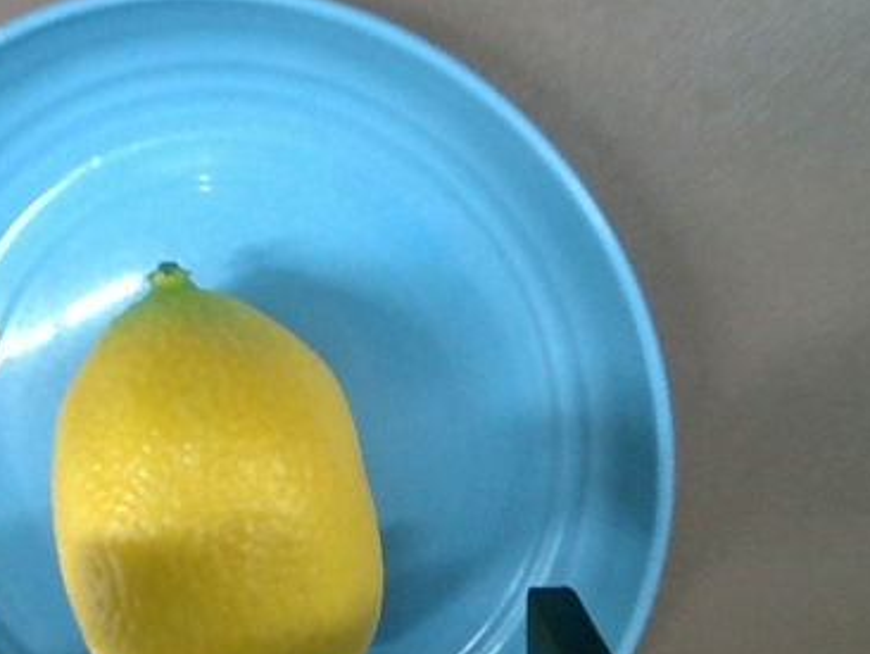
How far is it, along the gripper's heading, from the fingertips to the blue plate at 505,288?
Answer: 0.03 metres
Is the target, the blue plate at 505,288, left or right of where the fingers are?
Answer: right
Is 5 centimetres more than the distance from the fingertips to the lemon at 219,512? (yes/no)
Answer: yes
